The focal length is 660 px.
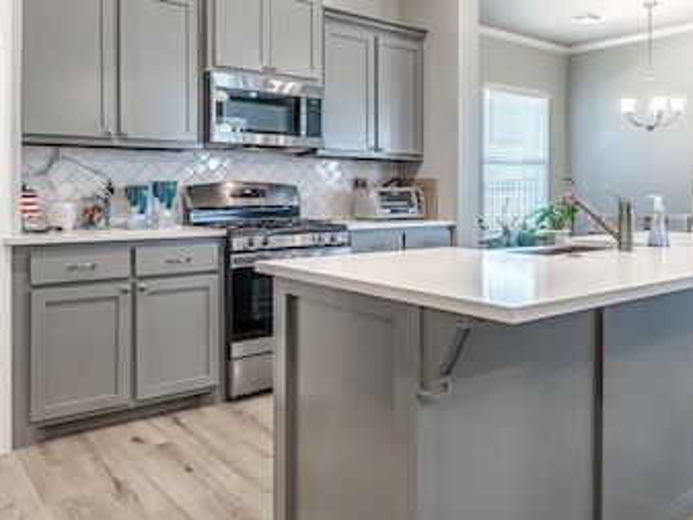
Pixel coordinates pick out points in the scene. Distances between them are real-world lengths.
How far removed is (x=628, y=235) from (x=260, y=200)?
7.92 ft

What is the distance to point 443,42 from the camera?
15.1 feet

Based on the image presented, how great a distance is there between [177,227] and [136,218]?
226 millimetres

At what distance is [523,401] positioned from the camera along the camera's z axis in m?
1.72

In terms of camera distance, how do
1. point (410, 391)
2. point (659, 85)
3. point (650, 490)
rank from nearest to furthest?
point (410, 391), point (650, 490), point (659, 85)

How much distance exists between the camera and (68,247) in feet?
10.4

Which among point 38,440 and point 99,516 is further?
point 38,440

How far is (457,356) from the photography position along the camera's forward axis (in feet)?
4.75

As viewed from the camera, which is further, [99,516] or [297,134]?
[297,134]

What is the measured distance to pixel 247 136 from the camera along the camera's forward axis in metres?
4.02

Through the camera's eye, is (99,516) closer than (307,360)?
No

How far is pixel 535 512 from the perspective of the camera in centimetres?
179

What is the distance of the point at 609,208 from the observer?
7.87 meters

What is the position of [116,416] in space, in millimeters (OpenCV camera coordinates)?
(-1110, 750, 3478)

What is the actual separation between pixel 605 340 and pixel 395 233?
2500 millimetres

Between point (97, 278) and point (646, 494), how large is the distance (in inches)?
99.1

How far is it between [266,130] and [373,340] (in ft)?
8.96

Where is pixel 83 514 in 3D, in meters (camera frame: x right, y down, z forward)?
(-0.91, 0.88, 2.54)

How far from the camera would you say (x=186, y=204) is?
4.08 m

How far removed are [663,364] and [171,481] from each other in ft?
6.31

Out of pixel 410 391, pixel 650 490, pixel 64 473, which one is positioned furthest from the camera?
pixel 64 473

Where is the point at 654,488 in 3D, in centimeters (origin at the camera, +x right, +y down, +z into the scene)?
(104, 76, 218)

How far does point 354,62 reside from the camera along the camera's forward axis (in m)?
4.50
